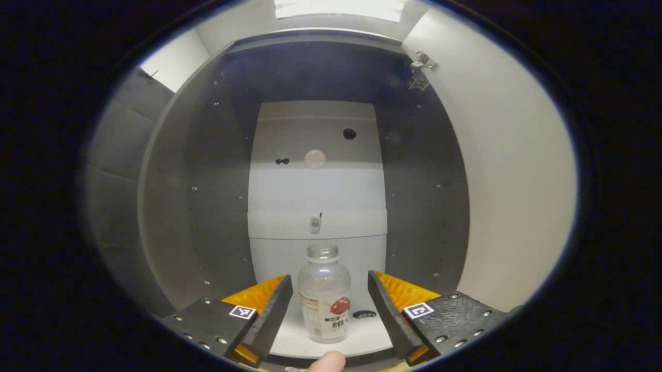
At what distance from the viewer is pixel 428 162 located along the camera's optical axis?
0.129 m

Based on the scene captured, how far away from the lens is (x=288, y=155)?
0.713 feet

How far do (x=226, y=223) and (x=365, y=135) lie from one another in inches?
9.07

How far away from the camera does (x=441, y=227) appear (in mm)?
112

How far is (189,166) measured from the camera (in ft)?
0.287

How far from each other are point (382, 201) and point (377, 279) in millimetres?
138

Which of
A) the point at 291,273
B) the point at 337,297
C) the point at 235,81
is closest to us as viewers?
the point at 337,297

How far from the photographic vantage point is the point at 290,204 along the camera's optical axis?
211 millimetres

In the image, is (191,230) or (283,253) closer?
(191,230)

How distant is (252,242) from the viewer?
0.197 m

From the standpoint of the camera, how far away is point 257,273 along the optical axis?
0.193m

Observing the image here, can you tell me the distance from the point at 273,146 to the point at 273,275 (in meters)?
0.208

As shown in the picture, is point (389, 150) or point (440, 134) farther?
point (389, 150)

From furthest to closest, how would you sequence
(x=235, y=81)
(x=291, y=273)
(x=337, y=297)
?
(x=291, y=273)
(x=235, y=81)
(x=337, y=297)

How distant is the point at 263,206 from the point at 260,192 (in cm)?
2.1

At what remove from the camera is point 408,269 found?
0.154 m

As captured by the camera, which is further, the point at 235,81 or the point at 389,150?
the point at 389,150

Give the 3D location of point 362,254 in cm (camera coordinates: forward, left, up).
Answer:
(21.5, -4.6, -10.6)

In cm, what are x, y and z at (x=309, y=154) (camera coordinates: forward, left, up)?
(22.2, 2.9, 5.4)

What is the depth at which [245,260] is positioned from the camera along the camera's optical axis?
6.93 inches

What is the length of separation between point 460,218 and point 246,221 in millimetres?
231

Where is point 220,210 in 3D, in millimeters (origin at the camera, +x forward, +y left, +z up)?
(134, 106, -23)

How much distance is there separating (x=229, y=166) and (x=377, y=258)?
23.8cm
